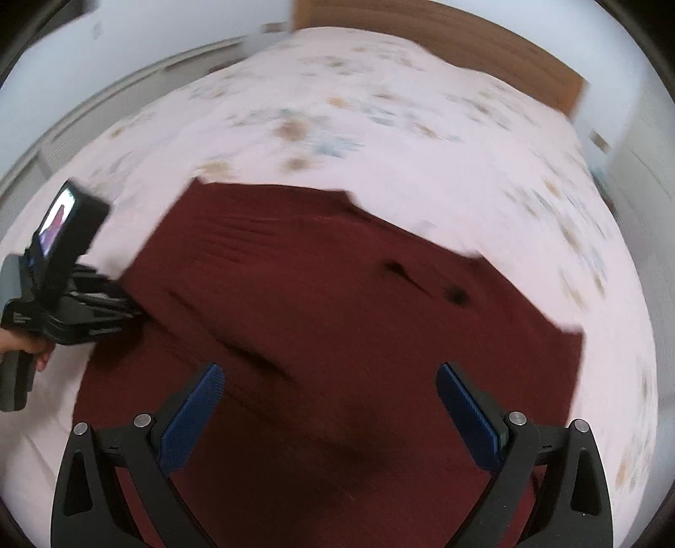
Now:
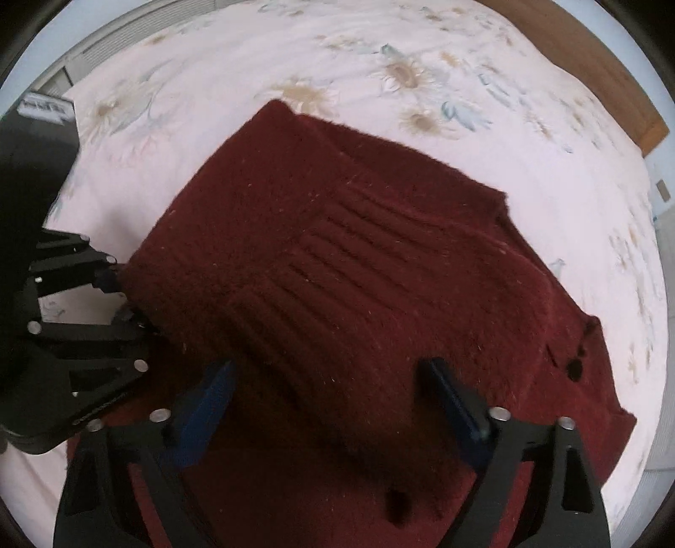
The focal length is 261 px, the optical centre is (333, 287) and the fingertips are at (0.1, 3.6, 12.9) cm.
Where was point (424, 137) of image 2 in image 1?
[295, 174]
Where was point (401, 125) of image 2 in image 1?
[281, 170]
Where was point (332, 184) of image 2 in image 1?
[221, 217]
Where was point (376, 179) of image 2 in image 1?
[250, 208]
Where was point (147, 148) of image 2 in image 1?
[125, 219]
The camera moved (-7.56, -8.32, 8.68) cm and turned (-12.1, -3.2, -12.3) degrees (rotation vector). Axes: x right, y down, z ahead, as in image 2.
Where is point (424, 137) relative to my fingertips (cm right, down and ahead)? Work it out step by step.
In image 1: (295, 174)
Lens distortion: too large to triangulate
Depth by eye ≈ 19.8 cm
Right of the camera ≈ 8.3 cm
Down from the camera ≈ -13.6 cm
From the fingertips = (right, down, depth) − fingertips = (8.3, -13.6, 19.8) − (0.1, 3.6, 12.9) = (8.2, -17.2, 6.9) cm
If I closed now, would that point be between the fingertips? no
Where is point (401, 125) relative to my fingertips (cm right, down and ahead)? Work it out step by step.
In image 1: (281, 170)
Lens distortion: too large to triangulate
Depth by eye ≈ 20.0 cm
Right of the camera ≈ 6.3 cm
Down from the camera ≈ -14.8 cm
From the fingertips = (right, down, depth) − fingertips = (6.3, -14.8, 20.0) − (0.1, 3.6, 12.9) = (6.2, -18.4, 7.1) cm
If I closed now, would that point be between the fingertips? no
